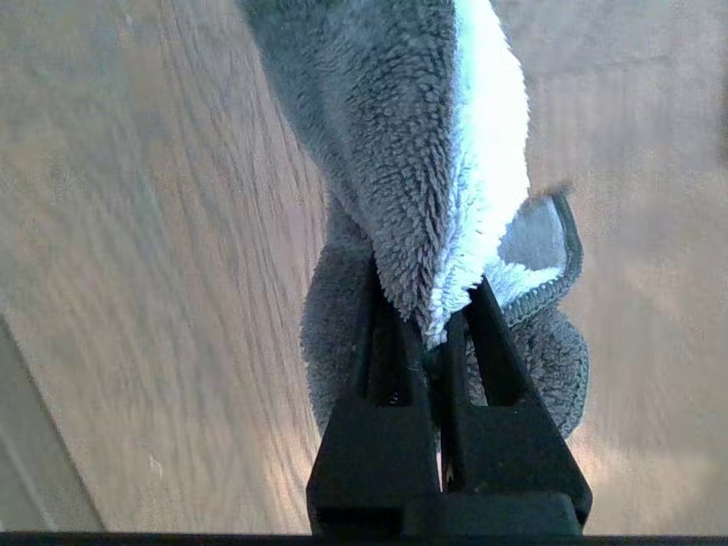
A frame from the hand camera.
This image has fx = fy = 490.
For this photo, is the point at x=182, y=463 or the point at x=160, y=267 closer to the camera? the point at x=160, y=267
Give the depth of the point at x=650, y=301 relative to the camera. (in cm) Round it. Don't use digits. twenty-six centimetres
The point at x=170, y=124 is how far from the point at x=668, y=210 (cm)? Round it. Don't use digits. twenty-five centimetres
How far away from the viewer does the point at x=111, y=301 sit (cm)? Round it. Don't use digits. twenty-eight centimetres
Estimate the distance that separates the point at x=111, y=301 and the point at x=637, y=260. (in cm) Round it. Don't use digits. twenty-nine centimetres
